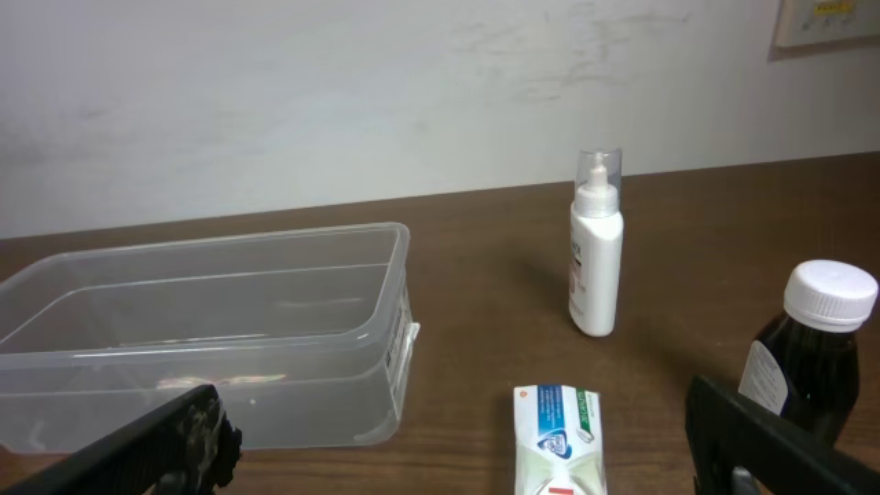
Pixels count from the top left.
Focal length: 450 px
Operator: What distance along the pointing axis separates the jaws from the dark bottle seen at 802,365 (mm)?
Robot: 97 millimetres
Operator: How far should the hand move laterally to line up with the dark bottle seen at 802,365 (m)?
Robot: right: 0.174 metres
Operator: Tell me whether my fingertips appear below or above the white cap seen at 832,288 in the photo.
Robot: below
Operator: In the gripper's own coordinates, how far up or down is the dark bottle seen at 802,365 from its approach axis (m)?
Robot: down: 0.068 metres
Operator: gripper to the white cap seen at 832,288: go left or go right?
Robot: right
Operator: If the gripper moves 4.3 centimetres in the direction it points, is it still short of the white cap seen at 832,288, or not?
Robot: yes
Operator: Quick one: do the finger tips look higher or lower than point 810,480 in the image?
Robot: higher
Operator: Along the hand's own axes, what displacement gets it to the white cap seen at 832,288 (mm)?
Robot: right: 172 millimetres, then down: 25 millimetres, then forward: 97 millimetres
